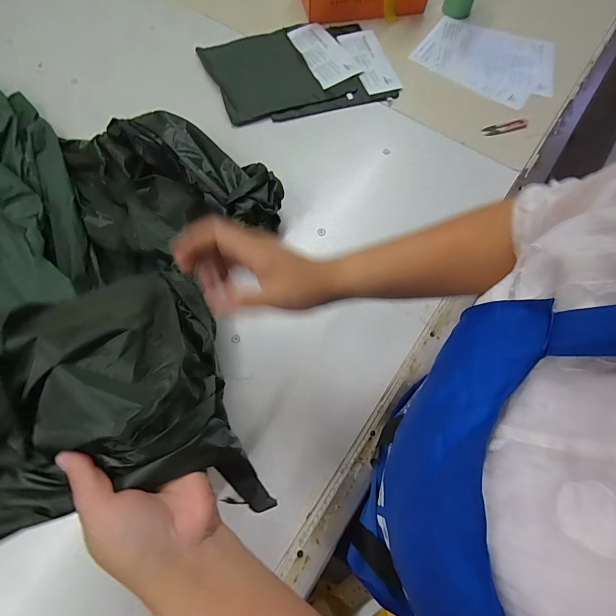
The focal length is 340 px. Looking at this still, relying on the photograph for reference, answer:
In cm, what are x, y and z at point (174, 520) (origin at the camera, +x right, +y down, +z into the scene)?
(-8.7, 13.8, 22.1)

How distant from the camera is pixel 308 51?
0.794 metres

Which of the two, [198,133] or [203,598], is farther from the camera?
[198,133]

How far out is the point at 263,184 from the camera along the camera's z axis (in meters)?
0.538

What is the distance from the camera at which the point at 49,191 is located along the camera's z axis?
59.2 centimetres

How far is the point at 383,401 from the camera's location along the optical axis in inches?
20.31

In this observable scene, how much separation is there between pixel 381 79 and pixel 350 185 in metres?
0.309

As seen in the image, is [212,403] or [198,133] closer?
[212,403]

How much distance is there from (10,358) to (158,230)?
27.4 cm

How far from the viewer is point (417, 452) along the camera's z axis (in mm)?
225

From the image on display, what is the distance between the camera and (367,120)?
2.418 feet

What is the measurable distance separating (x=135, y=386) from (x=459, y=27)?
114.9 centimetres

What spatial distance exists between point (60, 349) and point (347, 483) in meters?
0.391

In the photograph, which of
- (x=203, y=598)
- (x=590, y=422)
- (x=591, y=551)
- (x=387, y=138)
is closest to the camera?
(x=591, y=551)

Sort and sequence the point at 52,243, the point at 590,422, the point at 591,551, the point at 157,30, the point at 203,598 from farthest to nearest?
the point at 157,30 → the point at 52,243 → the point at 203,598 → the point at 590,422 → the point at 591,551

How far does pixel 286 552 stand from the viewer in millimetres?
443

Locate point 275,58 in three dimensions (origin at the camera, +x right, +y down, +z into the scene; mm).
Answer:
(-74, -565, 771)

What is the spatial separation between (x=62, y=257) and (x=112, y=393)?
422mm

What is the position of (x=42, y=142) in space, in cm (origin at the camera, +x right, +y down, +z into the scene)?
(-49.4, -30.8, 63.4)

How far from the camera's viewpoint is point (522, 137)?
0.760 meters

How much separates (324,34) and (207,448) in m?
0.949

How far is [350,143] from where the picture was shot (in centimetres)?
70.3
